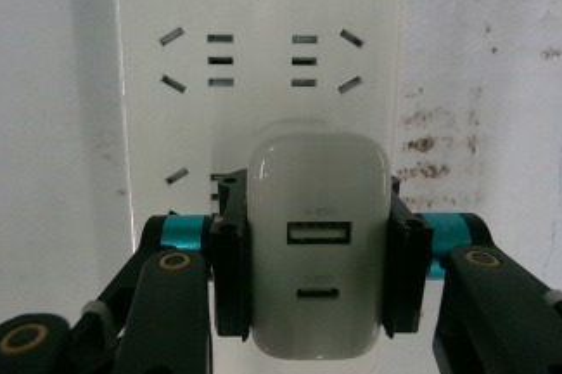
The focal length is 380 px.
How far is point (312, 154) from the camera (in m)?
0.080
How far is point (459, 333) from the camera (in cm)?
6.8
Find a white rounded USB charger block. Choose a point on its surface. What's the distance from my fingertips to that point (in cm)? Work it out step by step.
Where the fingertips would meet: at (295, 199), depth ≈ 11.2 cm
White rounded USB charger block: at (319, 255), depth ≈ 8.3 cm
Forward = object depth - fingertip depth = 8.3 - 11.2 = -2.9 cm
Right of the fingertips ≈ 0.3 cm
Down from the fingertips ≈ 1.1 cm
Straight-line distance = sqrt(forward^2 + right^2 + down^2) = sqrt((-2.9)^2 + 0.3^2 + 1.1^2) = 3.1 cm
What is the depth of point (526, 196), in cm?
15.6
